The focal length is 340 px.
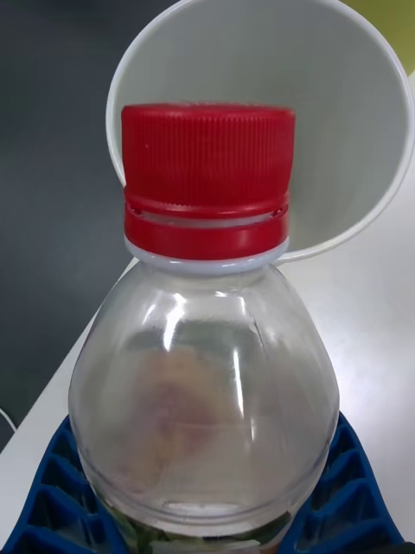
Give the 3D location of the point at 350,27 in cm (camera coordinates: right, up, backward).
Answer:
(10.5, 18.3, -24.4)

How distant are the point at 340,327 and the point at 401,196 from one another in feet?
0.650

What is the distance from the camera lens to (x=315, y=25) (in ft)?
0.848

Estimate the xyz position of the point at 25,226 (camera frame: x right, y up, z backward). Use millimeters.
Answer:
(-259, 75, -485)

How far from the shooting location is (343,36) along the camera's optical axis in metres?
0.252

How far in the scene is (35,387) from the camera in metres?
0.441

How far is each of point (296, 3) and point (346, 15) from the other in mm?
37

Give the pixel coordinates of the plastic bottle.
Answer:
[207,346]

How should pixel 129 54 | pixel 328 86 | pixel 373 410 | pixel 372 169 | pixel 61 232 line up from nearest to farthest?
pixel 129 54 < pixel 372 169 < pixel 328 86 < pixel 373 410 < pixel 61 232

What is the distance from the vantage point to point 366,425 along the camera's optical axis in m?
0.408

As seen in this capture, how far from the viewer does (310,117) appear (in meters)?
0.332

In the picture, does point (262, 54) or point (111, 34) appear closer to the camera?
point (262, 54)

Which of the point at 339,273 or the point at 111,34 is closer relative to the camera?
the point at 339,273

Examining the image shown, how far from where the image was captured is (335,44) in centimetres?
26.1

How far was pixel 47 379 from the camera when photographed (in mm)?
441

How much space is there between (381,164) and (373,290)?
0.228 metres

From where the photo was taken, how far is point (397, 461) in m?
0.400

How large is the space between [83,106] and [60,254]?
220mm
